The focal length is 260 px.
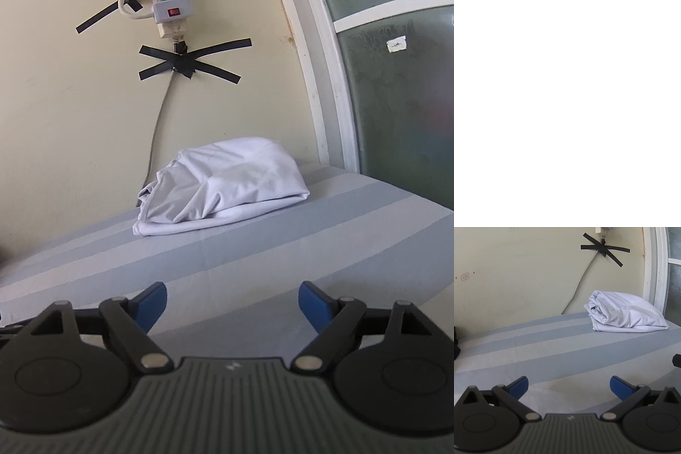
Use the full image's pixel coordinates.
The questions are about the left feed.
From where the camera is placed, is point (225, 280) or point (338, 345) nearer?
point (338, 345)

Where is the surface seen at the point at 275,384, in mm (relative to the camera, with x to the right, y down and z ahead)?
(10, 34, 48)

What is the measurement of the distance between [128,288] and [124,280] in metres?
0.022

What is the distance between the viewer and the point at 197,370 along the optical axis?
54 mm

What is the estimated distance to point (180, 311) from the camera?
206 mm

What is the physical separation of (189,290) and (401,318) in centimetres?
19.0

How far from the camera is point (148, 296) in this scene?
0.115 metres

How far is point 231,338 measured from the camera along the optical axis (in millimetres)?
162

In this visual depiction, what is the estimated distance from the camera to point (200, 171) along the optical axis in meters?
0.382

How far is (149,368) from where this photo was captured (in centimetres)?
5.3

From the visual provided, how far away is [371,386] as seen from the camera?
0.143ft

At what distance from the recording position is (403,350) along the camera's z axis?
0.169 ft

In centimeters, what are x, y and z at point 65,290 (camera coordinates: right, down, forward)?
(-20.3, 7.7, 27.5)

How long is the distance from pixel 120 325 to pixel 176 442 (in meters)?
0.047

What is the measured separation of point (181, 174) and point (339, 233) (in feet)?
0.798

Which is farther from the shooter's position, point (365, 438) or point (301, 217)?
point (301, 217)
